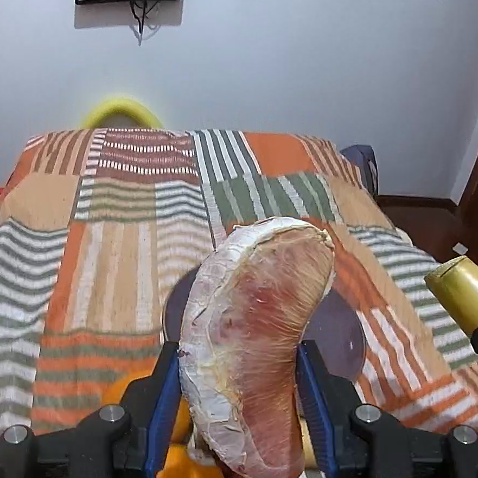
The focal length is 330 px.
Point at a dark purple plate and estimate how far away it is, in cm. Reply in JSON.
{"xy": [336, 327], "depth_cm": 32.7}
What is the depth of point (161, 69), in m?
1.123
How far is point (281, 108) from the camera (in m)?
1.358
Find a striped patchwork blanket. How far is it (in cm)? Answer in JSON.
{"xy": [43, 305], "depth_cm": 29.1}
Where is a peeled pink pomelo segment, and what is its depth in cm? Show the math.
Position in the image: (257, 291)
Edge pixels: (180, 336), (295, 353)
Size in pixels = √((295 - 180)² + (353 - 336)²) = 116 px
Physical size ≈ 4.0 cm
Distance = focal length · physical size / size in pixels = 330 · 4.0 / 116 = 11.4 cm
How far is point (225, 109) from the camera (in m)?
1.306
